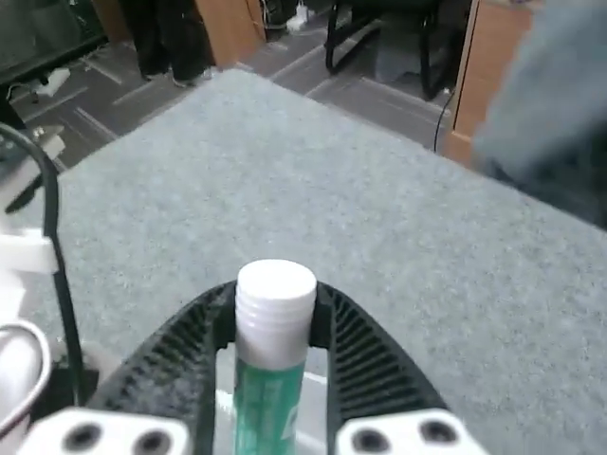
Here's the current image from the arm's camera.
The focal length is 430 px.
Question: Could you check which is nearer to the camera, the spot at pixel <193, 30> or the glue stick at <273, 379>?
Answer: The glue stick at <273, 379>.

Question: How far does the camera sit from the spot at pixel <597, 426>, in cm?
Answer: ~30.5 centimeters.

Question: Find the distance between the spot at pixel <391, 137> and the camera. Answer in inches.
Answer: ~20.2 inches.

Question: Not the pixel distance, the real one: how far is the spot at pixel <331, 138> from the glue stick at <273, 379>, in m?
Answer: ~0.431 meters.

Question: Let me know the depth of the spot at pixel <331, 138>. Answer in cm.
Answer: ~52.5 centimeters.

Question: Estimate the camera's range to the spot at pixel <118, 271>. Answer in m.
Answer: ~0.446 meters.

